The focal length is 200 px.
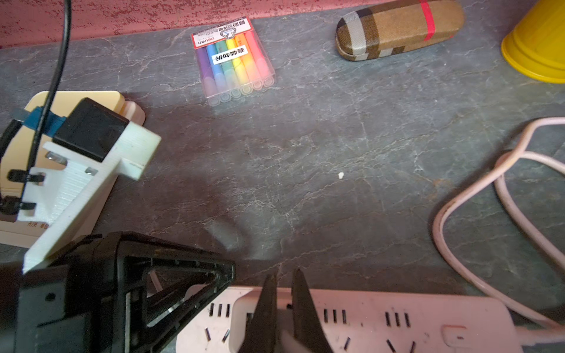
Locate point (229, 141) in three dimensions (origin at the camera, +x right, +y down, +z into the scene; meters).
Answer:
(-0.060, -0.036, 0.242)

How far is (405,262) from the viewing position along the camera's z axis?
0.172m

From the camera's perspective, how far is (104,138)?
4.66 inches

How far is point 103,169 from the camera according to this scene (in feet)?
0.378

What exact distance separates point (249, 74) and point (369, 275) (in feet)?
0.825

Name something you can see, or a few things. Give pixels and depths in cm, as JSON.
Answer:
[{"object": "plaid case", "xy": [397, 27], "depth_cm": 24.7}, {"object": "power strip", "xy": [413, 317], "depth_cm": 13.5}, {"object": "grey counter", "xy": [305, 153], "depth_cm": 22.6}, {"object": "marker pack", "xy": [233, 58], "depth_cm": 27.6}]

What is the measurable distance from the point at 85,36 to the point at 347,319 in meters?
0.603

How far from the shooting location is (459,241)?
176 mm

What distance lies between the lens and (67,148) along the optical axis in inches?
4.37

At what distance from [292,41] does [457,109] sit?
0.234 metres

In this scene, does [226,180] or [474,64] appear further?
[474,64]

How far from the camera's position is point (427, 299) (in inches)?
5.42

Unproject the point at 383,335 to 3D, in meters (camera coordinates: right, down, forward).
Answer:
(0.070, 0.101, 0.132)

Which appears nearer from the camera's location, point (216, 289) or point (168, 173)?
point (216, 289)

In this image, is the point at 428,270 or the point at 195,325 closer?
the point at 195,325

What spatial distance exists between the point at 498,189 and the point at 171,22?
20.72 inches

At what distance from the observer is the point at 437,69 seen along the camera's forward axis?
257 millimetres

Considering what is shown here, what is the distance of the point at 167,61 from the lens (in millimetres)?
313
